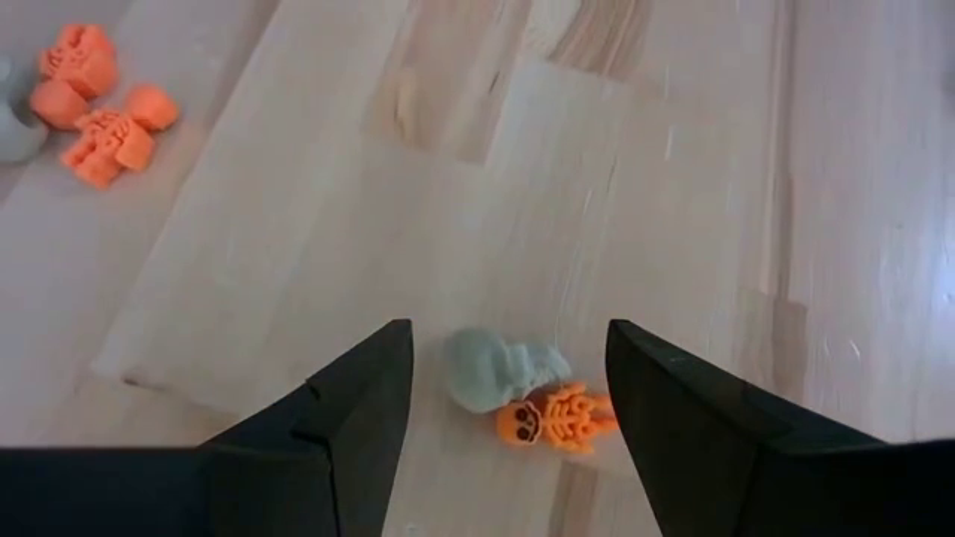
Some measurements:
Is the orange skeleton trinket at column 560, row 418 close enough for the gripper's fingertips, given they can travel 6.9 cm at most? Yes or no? Yes.
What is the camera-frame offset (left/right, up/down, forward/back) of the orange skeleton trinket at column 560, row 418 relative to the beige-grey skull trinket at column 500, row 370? Right 1.6 cm / down 1.3 cm / forward 0.3 cm.
